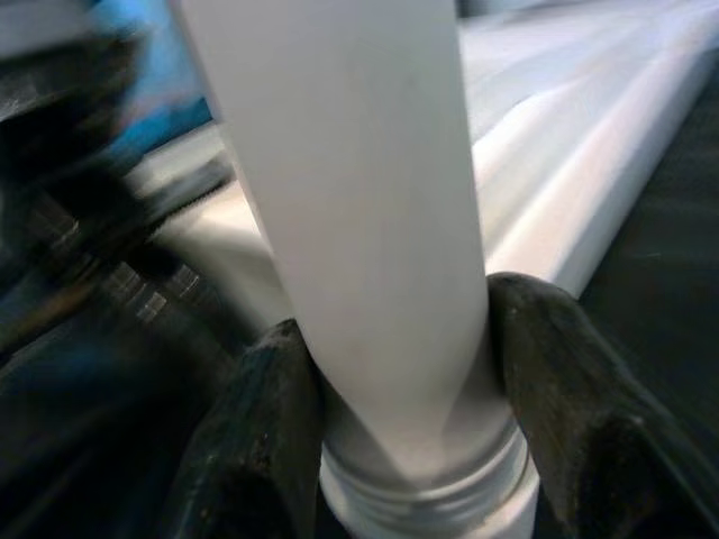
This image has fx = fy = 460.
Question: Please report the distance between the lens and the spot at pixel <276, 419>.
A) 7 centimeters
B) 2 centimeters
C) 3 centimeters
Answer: A

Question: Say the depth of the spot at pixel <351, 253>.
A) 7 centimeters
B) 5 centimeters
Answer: A

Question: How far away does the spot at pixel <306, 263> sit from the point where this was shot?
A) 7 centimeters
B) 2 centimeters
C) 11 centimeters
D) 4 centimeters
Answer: A

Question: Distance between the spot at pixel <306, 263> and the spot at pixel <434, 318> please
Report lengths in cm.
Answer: 2 centimeters.

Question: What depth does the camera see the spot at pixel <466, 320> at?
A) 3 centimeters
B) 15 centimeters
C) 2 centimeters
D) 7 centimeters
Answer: D

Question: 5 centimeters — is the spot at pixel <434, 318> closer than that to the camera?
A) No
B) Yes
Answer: A

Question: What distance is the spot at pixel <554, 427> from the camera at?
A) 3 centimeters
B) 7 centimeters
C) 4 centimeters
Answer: B

